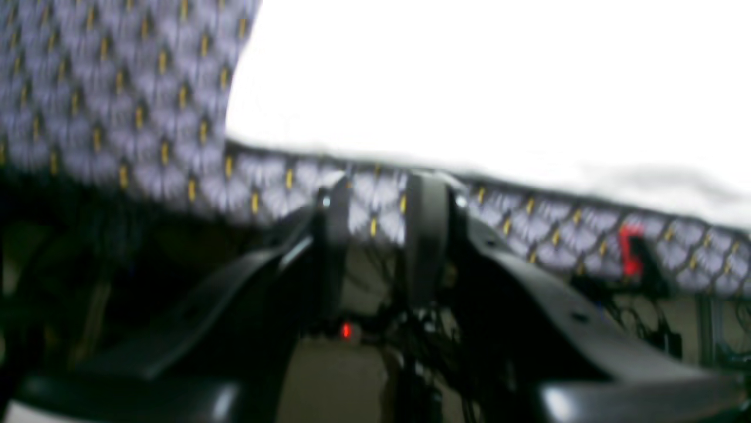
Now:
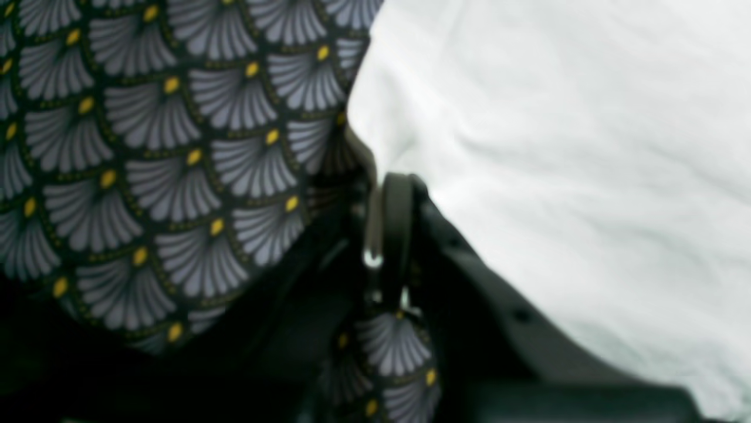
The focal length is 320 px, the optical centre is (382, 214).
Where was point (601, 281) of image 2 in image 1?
[448, 120]
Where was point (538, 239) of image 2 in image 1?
[400, 105]
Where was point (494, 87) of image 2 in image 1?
[353, 31]
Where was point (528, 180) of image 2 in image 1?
[385, 74]
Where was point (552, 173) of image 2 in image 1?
[400, 68]
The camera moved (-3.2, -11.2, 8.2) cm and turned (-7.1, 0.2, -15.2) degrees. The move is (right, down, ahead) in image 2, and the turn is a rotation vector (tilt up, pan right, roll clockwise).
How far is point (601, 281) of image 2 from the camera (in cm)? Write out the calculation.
Same point in image 1: (448, 120)
Lens distortion: small
Corrected for the turn = (448, 120) rotated by (7.1, -0.2, 15.2) degrees = (478, 97)
Shift in y = 97 - 281 = -184 px
Pixels from centre = 97 - 214 = -117 px
Depth = (focal length · move down - pixels from centre · move ahead) / shift = (320 · (-11.2) - (-117) · 8.2) / (-184) = (-3584 - (-959.4)) / (-184) = -2624.6 / (-184) = 14.3 cm
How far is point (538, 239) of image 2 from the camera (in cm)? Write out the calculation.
Same point in image 1: (400, 105)
Lens distortion: small
Corrected for the turn = (400, 105) rotated by (7.1, -0.2, 15.2) degrees = (435, 68)
Shift in y = 68 - 239 = -171 px
Pixels from centre = 68 - 214 = -146 px
Depth = (focal length · move down - pixels from centre · move ahead) / shift = (320 · (-11.2) - (-146) · 8.2) / (-171) = (-3584 - (-1197.2)) / (-171) = -2386.8 / (-171) = 14.0 cm
